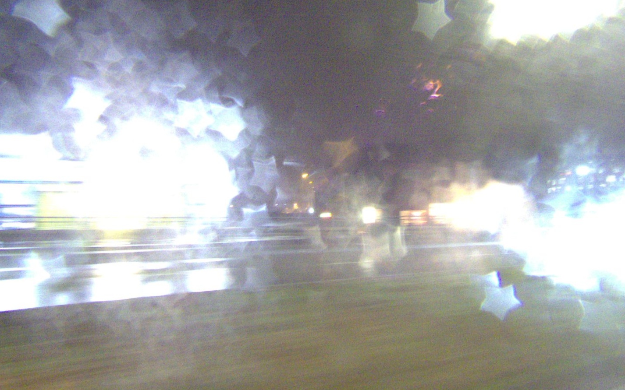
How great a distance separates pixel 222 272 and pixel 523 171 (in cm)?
662

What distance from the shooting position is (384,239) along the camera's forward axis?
62.2ft

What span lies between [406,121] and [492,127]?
2352 millimetres

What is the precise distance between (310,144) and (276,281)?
9.77 meters

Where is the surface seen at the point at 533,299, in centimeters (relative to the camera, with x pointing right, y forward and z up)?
(333, 669, -153)

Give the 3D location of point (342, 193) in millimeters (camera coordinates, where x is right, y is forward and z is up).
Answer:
(2520, 37833, 143)

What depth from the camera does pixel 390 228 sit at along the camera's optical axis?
1927 centimetres

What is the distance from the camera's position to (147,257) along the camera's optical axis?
42.3 feet

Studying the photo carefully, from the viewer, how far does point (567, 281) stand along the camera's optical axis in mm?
8205

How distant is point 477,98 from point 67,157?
26.1 meters

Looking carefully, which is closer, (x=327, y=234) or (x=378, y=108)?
(x=378, y=108)

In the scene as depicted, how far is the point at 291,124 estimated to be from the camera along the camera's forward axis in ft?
57.9

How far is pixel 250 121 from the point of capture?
15.1 m

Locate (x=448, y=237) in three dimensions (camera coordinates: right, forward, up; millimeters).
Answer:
(6379, 20725, -1916)

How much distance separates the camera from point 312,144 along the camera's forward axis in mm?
17037

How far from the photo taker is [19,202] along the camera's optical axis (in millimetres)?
24011

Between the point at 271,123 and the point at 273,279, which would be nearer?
the point at 273,279

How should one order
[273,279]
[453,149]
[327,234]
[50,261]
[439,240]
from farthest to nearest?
[327,234], [453,149], [439,240], [50,261], [273,279]

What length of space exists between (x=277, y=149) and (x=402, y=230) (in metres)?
6.73

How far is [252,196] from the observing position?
653 inches

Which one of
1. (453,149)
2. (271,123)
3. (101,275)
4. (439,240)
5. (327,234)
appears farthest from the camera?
(327,234)

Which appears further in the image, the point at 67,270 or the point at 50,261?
the point at 50,261

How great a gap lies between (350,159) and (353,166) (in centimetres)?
65
